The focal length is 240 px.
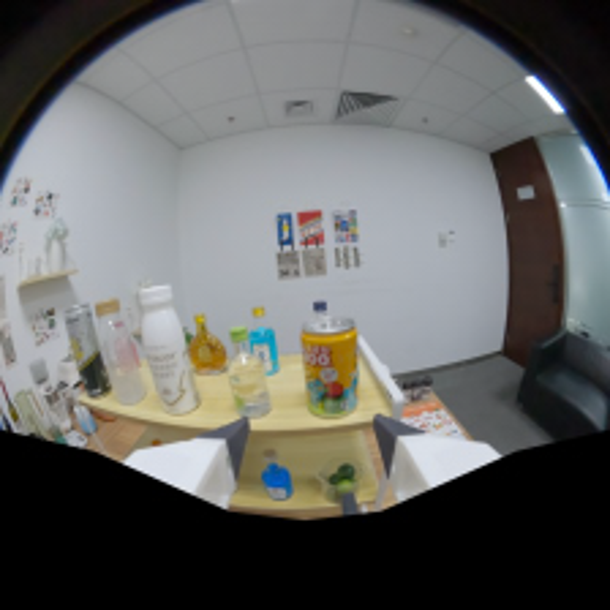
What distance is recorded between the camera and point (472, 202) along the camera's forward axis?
1863 mm

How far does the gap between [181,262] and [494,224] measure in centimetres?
331.6

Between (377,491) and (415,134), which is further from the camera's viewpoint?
(415,134)

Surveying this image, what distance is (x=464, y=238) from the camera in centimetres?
193.8

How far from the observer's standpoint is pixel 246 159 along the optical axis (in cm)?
180.8

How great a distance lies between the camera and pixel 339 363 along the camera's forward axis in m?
0.208

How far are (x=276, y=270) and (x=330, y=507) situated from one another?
186.8cm

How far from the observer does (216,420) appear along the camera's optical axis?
8.83 inches

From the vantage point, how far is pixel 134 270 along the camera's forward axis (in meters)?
1.313

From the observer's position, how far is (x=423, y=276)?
6.595ft

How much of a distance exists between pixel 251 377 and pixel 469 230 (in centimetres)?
258.2

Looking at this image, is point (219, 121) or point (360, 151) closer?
point (219, 121)

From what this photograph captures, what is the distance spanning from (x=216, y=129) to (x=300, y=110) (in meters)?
0.784

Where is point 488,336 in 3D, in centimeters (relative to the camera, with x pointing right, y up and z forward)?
(213.6, -34.5, 213.7)

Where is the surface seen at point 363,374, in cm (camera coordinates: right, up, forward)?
(7.9, -9.2, 30.8)

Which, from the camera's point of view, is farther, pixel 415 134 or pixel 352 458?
pixel 415 134

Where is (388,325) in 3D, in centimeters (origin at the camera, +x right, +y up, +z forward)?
(76.0, -17.2, 209.0)

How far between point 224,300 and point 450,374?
7.815ft

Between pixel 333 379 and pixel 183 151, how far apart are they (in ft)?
8.471

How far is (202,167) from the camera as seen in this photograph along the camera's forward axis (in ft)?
5.944

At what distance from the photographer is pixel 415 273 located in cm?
200.5

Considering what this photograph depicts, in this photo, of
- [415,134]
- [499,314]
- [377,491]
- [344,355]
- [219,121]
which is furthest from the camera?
[499,314]

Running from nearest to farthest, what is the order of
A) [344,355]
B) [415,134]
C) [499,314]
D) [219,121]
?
[344,355]
[219,121]
[415,134]
[499,314]
